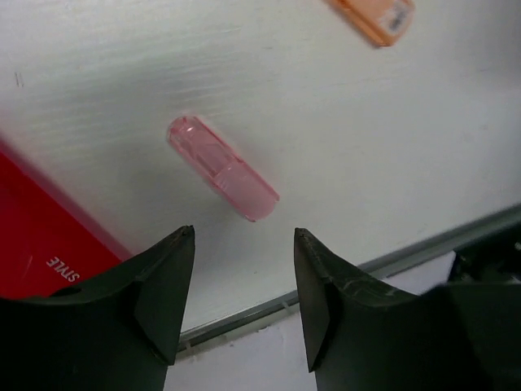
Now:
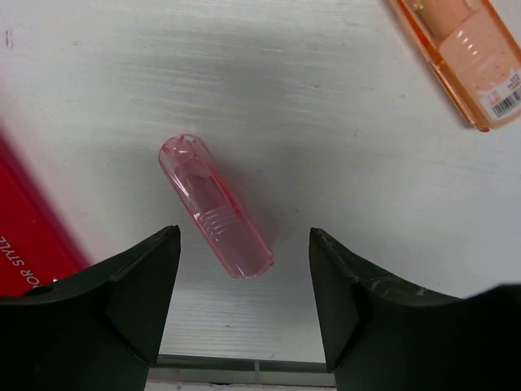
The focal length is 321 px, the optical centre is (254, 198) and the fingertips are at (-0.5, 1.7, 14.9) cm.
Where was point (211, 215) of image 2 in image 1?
[222, 173]
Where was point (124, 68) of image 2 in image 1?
[123, 75]
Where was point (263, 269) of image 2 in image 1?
[273, 206]
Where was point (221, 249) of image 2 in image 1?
[236, 199]
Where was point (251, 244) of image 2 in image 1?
[259, 187]
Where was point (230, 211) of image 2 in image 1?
[237, 166]
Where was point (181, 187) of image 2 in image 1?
[193, 157]
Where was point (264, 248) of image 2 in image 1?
[270, 189]
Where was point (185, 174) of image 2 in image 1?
[194, 146]
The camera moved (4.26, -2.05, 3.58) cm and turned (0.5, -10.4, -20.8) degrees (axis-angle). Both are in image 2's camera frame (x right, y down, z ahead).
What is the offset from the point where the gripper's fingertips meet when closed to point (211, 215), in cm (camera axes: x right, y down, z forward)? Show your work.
Match in image 1: (222, 173)
Lens distortion: small
Without the rotation = (222, 173) rotated by (-0.5, 10.4, 20.8) degrees = (290, 176)
Disparity in x = 290 - 211 = 79 px
Pixels from centre = 290 - 254 = 36 px
Depth = (focal length * move right - pixels from centre * move ahead) / disparity = (321 * 4.26 - 36 * 3.58) / 79 = (1367.46 - 128.88) / 79 = 1238.58 / 79 = 15.7 cm
Right of the camera = (x - centre x) * depth / focal length = (211 - 254) * 15.7 / 321 = -2.1 cm
Down from the camera = (y - centre y) * depth / focal length = (215 - 198) * 15.7 / 321 = 0.8 cm
Offset = (right, down, depth) - fingertips = (-2.1, 0.8, 15.7) - (-0.5, 1.7, 14.9) = (-1.6, -0.9, 0.8) cm
Would closing now pinch that exact spot? maybe
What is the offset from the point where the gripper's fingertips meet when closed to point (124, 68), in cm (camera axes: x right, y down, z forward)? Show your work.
Match in image 1: (123, 75)
Lens distortion: small
Without the rotation = (123, 75) rotated by (-0.5, 10.4, 20.8) degrees = (234, 57)
Disparity in x = 234 - 124 = 110 px
Pixels from centre = 234 - 254 = -20 px
Depth = (focal length * move right - pixels from centre * move ahead) / disparity = (321 * 4.26 - (-20) * 3.58) / 110 = (1367.46 - (-71.6)) / 110 = 1439.06 / 110 = 13.1 cm
Right of the camera = (x - centre x) * depth / focal length = (124 - 254) * 13.1 / 321 = -5.3 cm
Down from the camera = (y - centre y) * depth / focal length = (68 - 198) * 13.1 / 321 = -5.3 cm
Offset = (right, down, depth) - fingertips = (-5.3, -5.3, 13.1) - (-0.5, 1.7, 14.9) = (-4.8, -7.0, -1.8) cm
Would closing now pinch that exact spot? no
